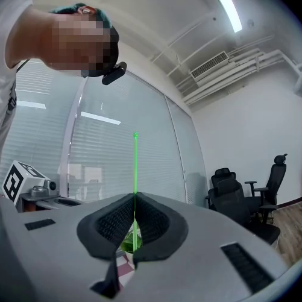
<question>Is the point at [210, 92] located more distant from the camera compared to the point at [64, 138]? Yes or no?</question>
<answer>yes</answer>
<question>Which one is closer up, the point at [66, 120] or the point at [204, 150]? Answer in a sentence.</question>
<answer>Of the point at [204, 150] and the point at [66, 120], the one nearer the lens is the point at [66, 120].</answer>
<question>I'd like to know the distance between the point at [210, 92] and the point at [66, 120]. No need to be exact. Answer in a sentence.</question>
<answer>The distance of the point at [210, 92] from the point at [66, 120] is about 2.5 meters.</answer>
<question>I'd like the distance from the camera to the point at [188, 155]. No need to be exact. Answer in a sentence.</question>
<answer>Judging by eye, the point at [188, 155] is 1.3 meters from the camera.</answer>
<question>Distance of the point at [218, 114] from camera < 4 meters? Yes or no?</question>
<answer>yes</answer>
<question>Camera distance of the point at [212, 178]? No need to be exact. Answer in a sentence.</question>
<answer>The distance between the lens and the point at [212, 178] is 1.8 meters.</answer>
